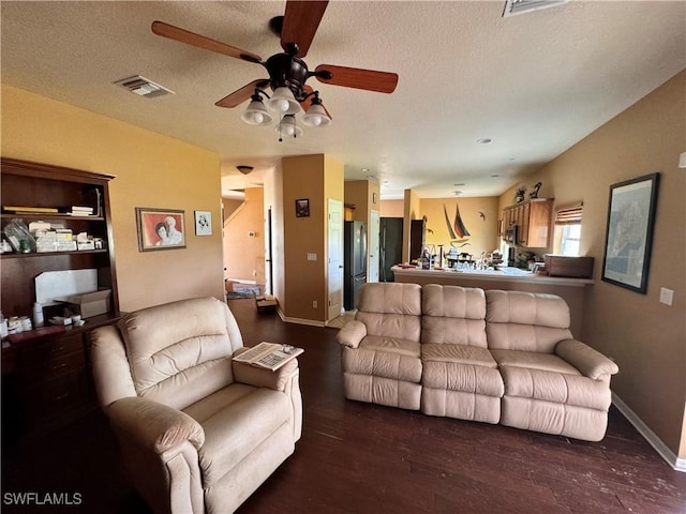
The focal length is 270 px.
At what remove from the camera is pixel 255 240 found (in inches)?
304

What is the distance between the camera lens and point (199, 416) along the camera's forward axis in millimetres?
1607

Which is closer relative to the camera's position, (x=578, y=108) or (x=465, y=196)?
(x=578, y=108)

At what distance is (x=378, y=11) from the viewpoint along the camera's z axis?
145cm

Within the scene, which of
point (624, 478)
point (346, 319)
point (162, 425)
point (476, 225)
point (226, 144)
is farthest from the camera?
point (476, 225)

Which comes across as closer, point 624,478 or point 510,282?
point 624,478

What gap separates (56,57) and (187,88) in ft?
2.50

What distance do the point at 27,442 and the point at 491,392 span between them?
11.4 feet

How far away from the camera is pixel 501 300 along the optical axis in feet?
8.78

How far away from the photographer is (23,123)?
2.24 m

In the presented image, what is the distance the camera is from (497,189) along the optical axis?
24.9ft

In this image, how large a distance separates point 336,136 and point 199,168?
1.97 m

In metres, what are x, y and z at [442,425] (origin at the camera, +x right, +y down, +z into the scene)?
(0.80, 1.36, 2.20)

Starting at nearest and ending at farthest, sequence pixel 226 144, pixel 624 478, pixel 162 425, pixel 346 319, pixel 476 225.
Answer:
pixel 162 425 → pixel 624 478 → pixel 226 144 → pixel 346 319 → pixel 476 225

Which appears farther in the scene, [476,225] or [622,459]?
[476,225]

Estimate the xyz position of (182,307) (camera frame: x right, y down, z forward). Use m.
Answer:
(-1.12, 0.36, 1.90)

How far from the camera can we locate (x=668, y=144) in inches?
80.0

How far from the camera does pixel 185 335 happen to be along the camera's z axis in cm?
185

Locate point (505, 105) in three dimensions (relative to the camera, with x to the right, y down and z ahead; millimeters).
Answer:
(1492, -1394, 2504)

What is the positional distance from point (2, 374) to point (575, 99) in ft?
16.1

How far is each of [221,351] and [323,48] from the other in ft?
7.18

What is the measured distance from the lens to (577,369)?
6.92ft

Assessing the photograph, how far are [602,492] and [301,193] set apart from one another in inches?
171
